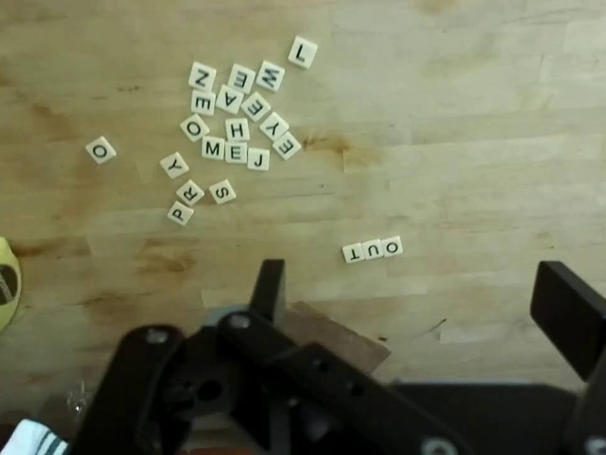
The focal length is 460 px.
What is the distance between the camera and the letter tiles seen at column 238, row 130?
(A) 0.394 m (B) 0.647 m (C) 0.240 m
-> A
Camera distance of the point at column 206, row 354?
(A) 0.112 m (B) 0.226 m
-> A
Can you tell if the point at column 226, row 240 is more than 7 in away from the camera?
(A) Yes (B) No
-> A
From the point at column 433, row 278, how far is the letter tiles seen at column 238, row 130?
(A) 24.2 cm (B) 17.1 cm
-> A
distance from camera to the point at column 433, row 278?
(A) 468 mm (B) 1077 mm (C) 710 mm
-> A
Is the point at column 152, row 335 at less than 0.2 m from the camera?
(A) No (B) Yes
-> B
